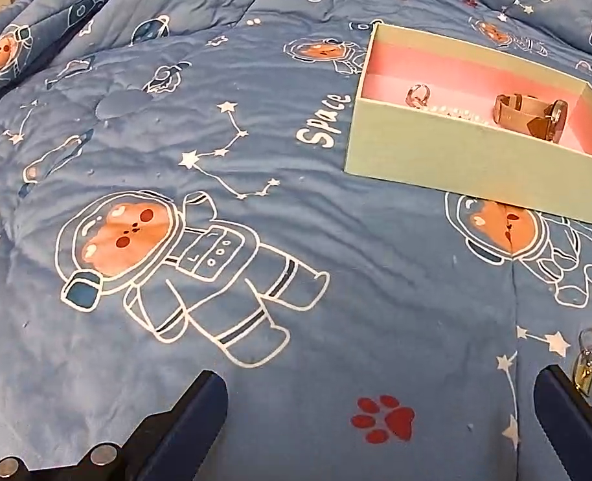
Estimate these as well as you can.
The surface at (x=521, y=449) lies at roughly eleven centimetres from the camera.
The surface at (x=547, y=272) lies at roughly seventeen centimetres from the camera.
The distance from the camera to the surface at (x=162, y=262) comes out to seventeen centimetres.
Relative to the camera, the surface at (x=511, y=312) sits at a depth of sixteen centimetres.
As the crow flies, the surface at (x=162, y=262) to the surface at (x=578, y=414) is sixteen centimetres.
